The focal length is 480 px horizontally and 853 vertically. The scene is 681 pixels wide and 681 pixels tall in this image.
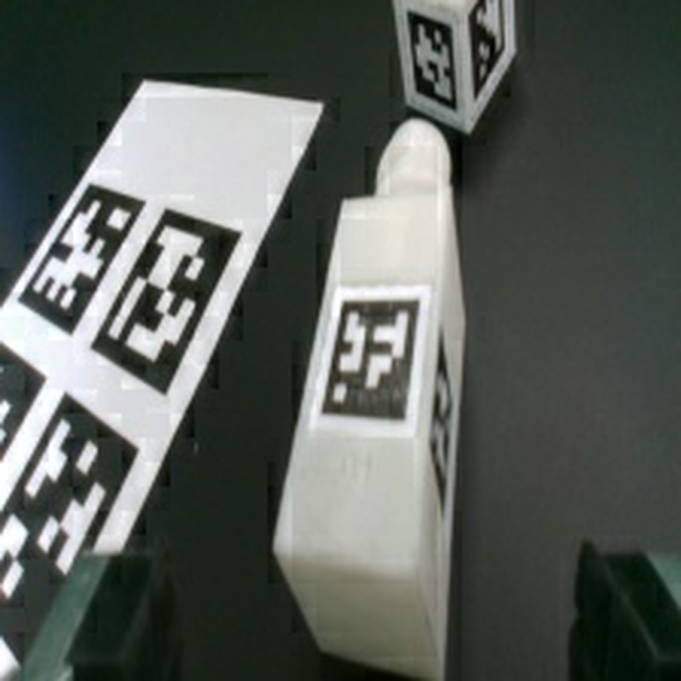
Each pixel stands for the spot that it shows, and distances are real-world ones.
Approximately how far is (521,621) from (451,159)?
96 mm

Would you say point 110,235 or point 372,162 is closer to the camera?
point 372,162

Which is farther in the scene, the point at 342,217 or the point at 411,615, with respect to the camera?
the point at 342,217

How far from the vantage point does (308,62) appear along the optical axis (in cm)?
22.9

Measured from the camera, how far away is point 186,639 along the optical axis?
0.425 feet

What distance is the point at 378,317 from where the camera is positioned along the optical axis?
4.43 inches

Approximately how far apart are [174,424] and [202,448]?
0.014 m

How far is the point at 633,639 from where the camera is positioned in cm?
6.6

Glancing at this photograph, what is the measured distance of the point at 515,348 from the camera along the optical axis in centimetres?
13.4

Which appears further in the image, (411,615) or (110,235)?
(110,235)

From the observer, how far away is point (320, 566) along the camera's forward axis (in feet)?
0.306

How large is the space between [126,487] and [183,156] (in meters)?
0.105

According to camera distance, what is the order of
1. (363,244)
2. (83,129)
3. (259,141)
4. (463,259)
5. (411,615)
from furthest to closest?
(83,129) → (259,141) → (463,259) → (363,244) → (411,615)

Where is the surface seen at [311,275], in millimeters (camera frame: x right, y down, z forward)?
(-12, -12, 170)

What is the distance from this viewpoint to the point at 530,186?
155 millimetres

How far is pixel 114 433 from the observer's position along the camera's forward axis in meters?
0.170

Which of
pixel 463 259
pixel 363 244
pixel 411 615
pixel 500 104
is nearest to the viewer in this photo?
pixel 411 615

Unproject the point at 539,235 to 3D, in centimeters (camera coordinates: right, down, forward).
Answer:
(5.9, -1.7, 14.6)

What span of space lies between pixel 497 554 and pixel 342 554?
42 mm

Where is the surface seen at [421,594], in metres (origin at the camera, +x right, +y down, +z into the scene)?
(0.014, 0.027, 0.089)

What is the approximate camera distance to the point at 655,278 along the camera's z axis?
0.422 ft

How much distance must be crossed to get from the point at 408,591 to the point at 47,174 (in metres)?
0.265

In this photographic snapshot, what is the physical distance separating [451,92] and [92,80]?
0.783 ft
